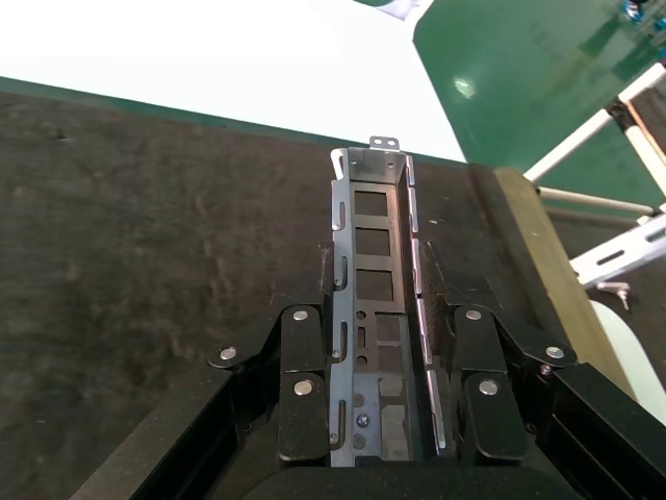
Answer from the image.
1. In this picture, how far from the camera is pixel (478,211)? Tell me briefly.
Looking through the camera, pixel (478,211) is about 32cm away.
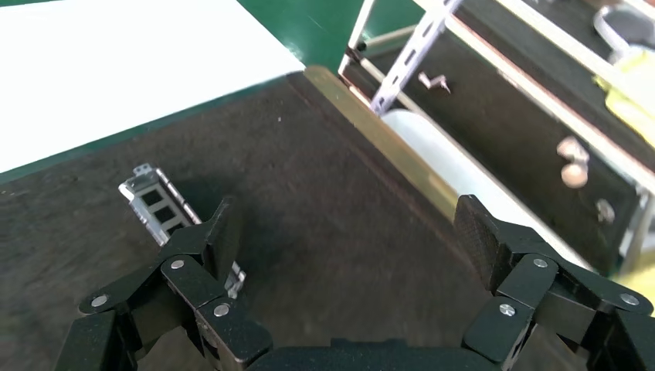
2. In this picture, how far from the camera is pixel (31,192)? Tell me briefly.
Looking through the camera, pixel (31,192) is about 27cm away.
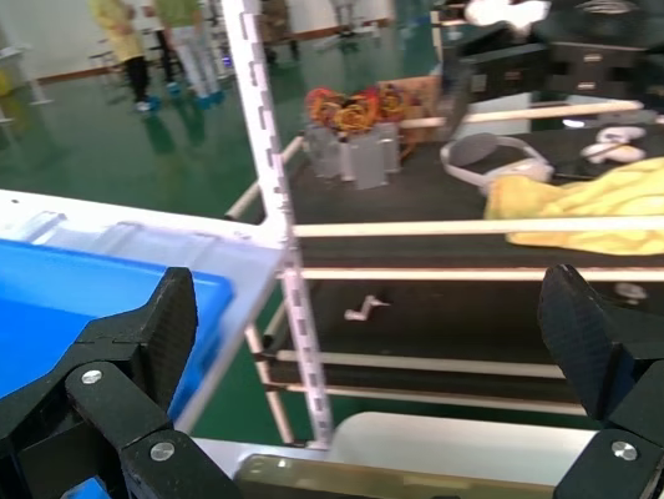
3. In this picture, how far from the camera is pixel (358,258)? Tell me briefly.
Looking through the camera, pixel (358,258) is about 123cm away.
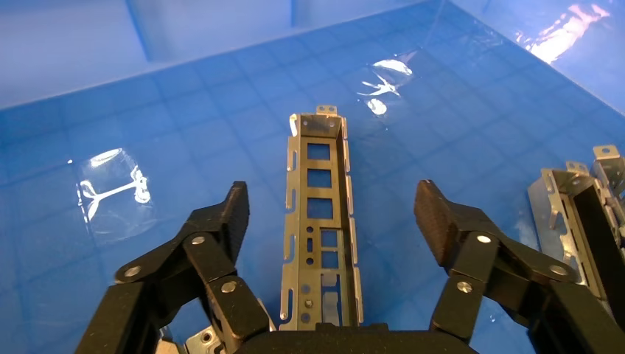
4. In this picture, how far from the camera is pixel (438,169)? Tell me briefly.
Looking through the camera, pixel (438,169) is about 22cm away.
